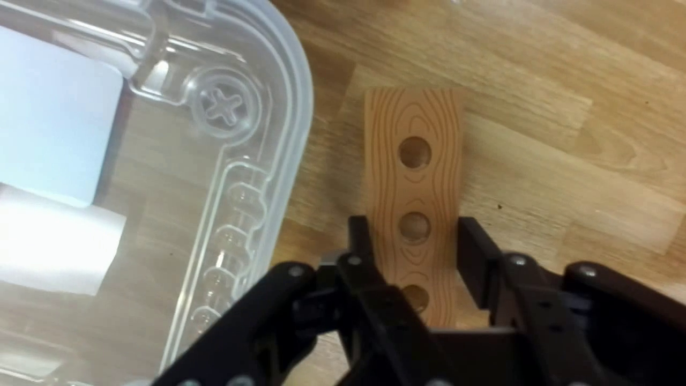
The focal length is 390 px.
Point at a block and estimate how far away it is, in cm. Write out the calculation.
Pixel: (415, 190)
Endpoints: (365, 207), (458, 207)
Size in the image = 458 - 365 = 93 px
Physical size ≈ 3.9 cm
Distance = focal length * physical size / size in the image = 390 * 3.9 / 93 = 16.4 cm
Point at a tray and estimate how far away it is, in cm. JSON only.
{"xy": [297, 123], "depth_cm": 17.8}
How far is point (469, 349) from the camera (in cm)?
9.0
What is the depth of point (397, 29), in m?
0.17
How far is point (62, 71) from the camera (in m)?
0.17
